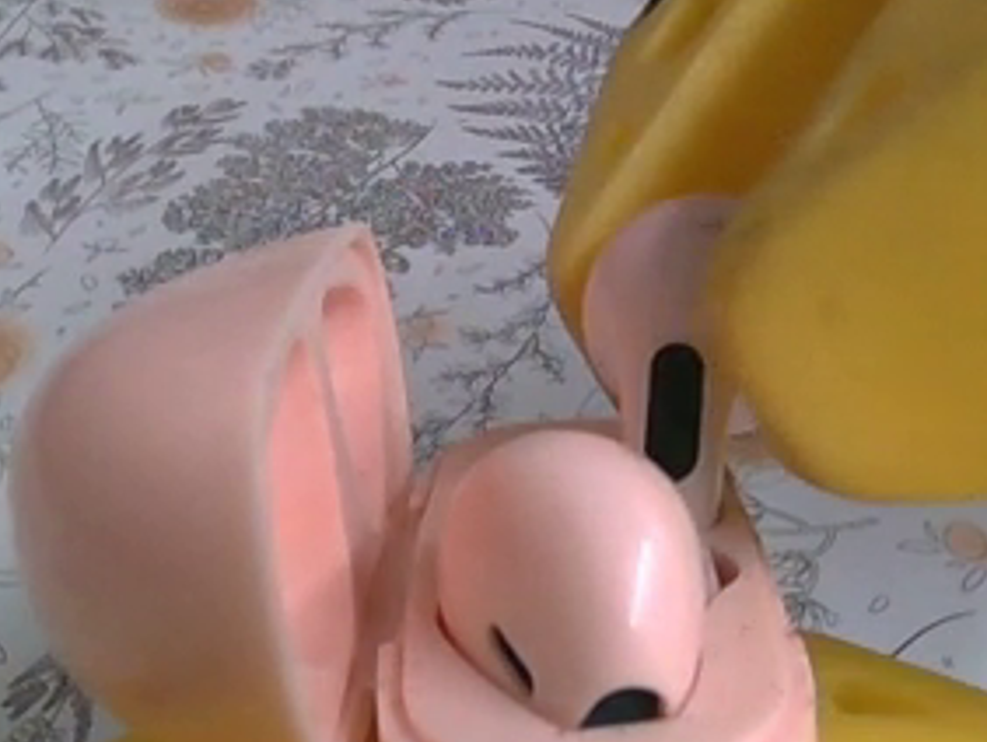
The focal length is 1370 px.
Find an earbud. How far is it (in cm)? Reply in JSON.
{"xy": [572, 558], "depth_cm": 5.9}
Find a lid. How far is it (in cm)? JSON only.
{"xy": [215, 463], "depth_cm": 5.5}
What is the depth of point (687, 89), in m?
0.10
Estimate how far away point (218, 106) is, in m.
0.48
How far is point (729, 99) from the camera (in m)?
0.10
